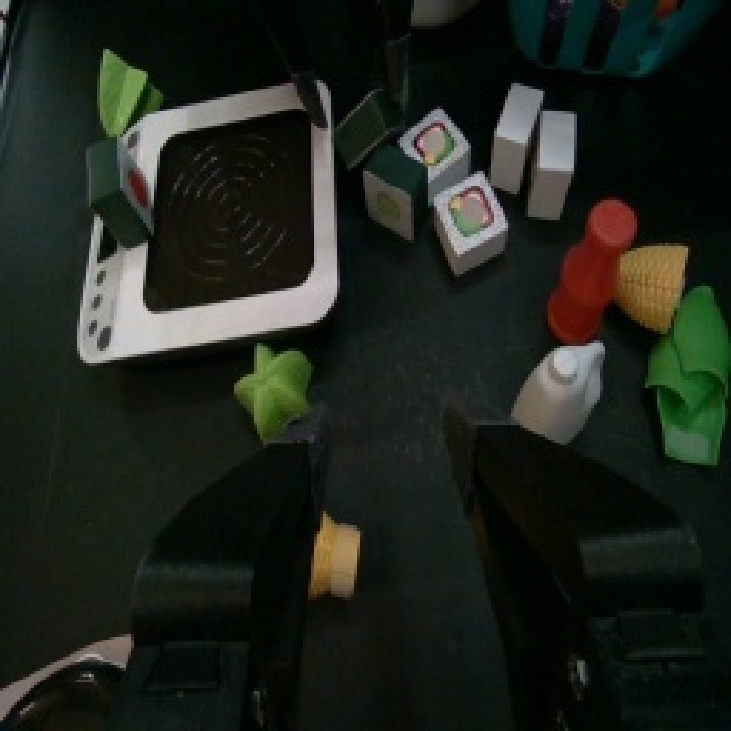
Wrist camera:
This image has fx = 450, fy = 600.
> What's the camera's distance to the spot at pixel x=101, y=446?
11.5 inches
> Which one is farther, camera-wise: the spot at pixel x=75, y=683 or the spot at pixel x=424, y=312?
The spot at pixel x=424, y=312
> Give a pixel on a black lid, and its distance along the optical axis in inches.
I can't spot any black lid.
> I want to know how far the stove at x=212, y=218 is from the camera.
12.1 inches
